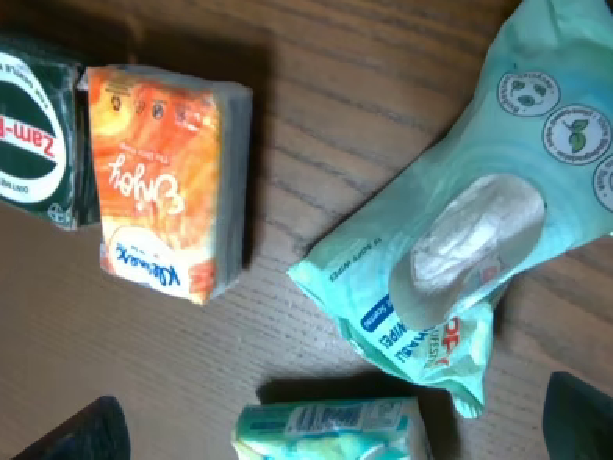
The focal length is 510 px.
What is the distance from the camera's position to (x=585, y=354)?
0.162m

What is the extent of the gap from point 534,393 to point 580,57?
0.371 ft

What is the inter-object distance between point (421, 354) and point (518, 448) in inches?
2.98

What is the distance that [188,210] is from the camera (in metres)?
0.163

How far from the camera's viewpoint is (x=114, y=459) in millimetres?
81

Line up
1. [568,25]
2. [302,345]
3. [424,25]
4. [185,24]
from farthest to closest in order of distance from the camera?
[302,345], [185,24], [424,25], [568,25]

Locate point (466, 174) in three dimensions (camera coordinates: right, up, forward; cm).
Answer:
(3.9, 1.3, 12.2)

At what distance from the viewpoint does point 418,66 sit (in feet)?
0.507

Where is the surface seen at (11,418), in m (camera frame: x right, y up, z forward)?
(-0.169, -0.108, 0.291)

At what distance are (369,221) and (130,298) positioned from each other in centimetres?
12.6

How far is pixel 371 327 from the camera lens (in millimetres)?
144

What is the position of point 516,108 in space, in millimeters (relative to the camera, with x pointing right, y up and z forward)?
(49, 28, 117)

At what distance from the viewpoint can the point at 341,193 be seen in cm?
17.6

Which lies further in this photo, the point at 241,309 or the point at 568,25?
the point at 241,309

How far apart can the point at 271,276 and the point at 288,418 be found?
0.180ft

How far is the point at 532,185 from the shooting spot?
0.113 m

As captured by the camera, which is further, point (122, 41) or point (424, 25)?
point (122, 41)

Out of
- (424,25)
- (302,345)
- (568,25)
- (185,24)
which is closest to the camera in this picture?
(568,25)

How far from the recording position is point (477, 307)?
0.463 ft

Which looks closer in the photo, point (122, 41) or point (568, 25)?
point (568, 25)

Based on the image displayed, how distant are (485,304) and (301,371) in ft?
0.299

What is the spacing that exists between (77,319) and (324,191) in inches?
5.73

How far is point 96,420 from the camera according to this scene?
2.99 inches
